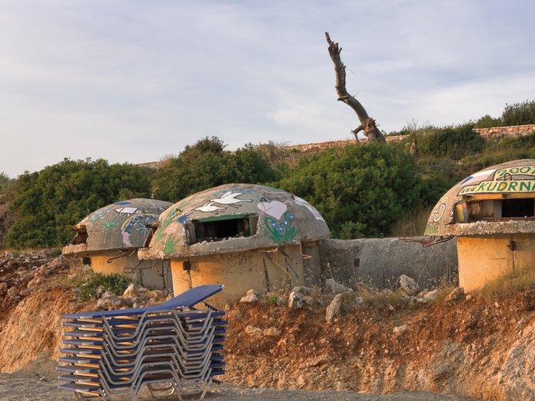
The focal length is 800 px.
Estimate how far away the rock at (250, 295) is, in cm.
1165.6
